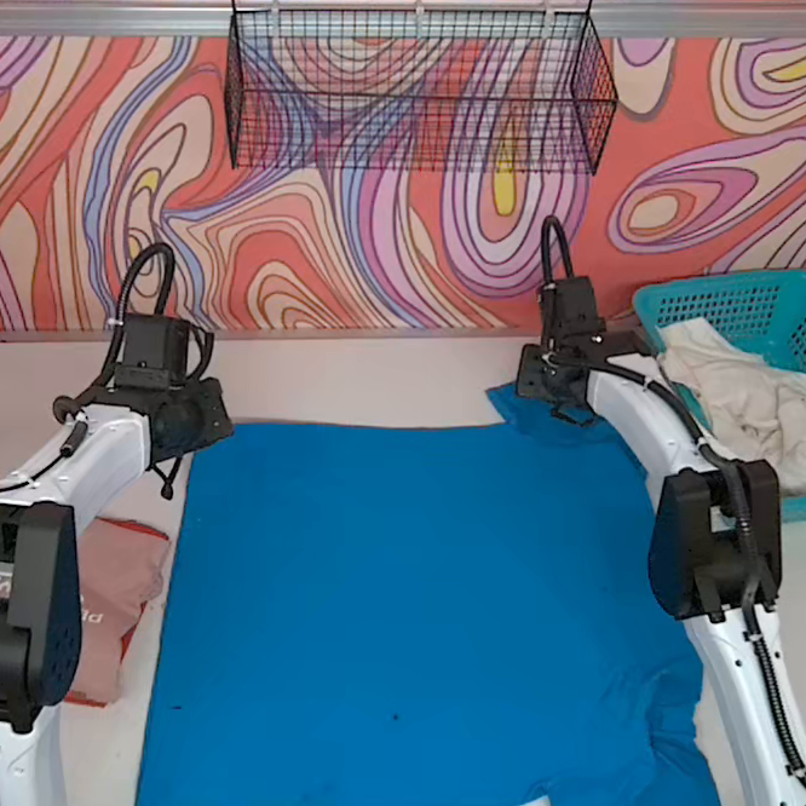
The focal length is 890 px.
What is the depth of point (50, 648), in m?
0.539
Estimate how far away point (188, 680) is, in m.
0.905
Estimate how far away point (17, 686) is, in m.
0.534
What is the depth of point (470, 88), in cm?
102.6
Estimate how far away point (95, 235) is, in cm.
116.0
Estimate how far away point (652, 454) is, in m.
0.798
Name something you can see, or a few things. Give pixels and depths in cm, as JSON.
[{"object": "aluminium horizontal frame bar", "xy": [226, 17], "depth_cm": 89.5}]
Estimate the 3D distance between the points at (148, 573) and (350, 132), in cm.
56.7
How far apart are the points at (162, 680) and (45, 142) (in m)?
0.638
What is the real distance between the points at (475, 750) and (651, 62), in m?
0.768
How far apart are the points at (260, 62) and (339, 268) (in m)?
0.300
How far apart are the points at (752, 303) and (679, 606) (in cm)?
60.7
